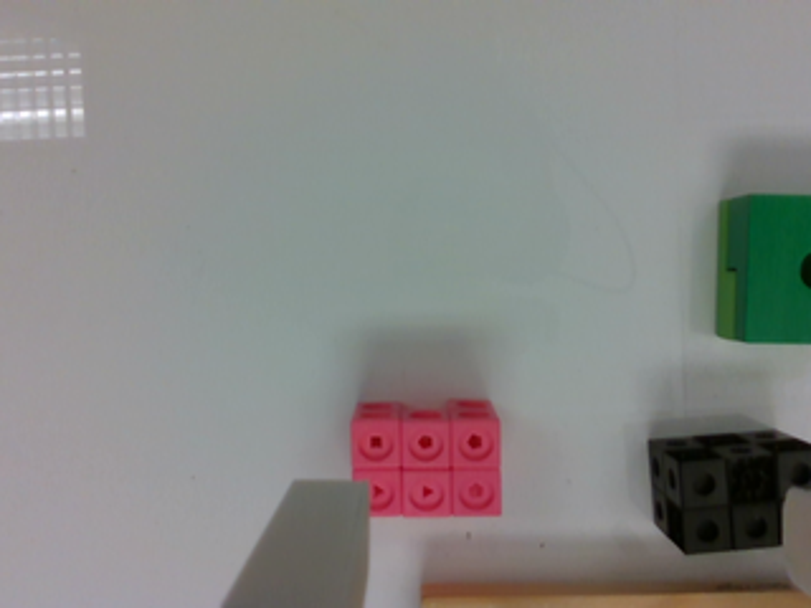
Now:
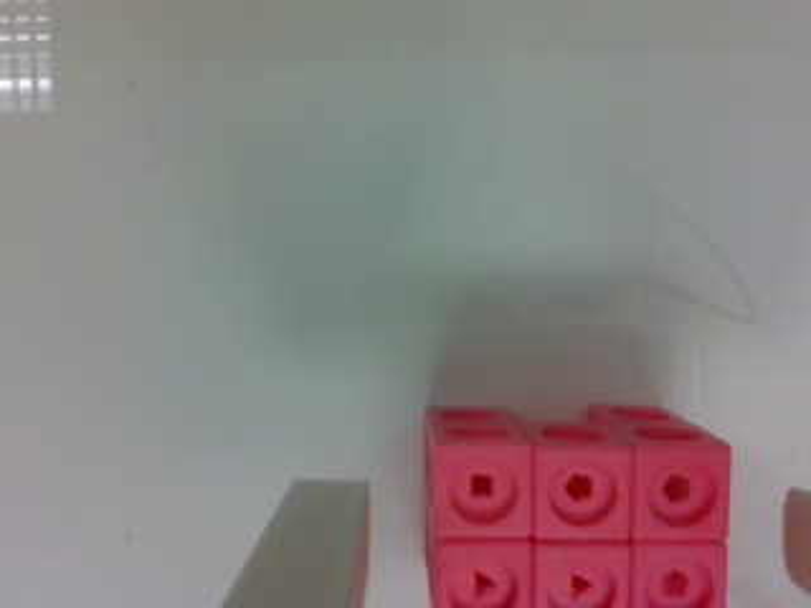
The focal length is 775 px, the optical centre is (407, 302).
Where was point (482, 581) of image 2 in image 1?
[377, 490]
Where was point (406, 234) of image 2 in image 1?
[343, 306]
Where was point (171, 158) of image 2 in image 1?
[213, 267]
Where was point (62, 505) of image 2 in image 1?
[156, 458]
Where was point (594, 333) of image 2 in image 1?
[449, 359]
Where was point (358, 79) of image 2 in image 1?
[315, 222]
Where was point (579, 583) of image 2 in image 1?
[426, 490]
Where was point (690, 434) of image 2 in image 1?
[485, 414]
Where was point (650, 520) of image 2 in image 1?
[461, 458]
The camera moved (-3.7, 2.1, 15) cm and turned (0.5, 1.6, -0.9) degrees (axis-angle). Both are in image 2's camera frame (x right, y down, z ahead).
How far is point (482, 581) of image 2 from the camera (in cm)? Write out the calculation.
Same point in image 1: (377, 490)
Lens distortion: small
With the camera's turn undone = (377, 490) rotated by (-0.5, -1.6, 0.9) degrees = (352, 497)
Disparity in x = 352 - 482 = -130 px
Pixels from centre = 352 - 407 = -55 px
Depth = (focal length * move right - pixels from centre * move ahead) / disparity = (775 * (-3.7) - (-55) * 15) / (-130) = (-2867.5 - (-825)) / (-130) = -2042.5 / (-130) = 15.7 cm
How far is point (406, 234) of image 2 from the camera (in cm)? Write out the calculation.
Same point in image 1: (343, 306)
Lens distortion: small
With the camera's turn undone = (343, 306) rotated by (-0.5, -1.6, 0.9) degrees = (321, 312)
Disparity in x = 321 - 406 = -85 px
Pixels from centre = 321 - 407 = -86 px
Depth = (focal length * move right - pixels from centre * move ahead) / disparity = (775 * (-3.7) - (-86) * 15) / (-85) = (-2867.5 - (-1290)) / (-85) = -1577.5 / (-85) = 18.6 cm
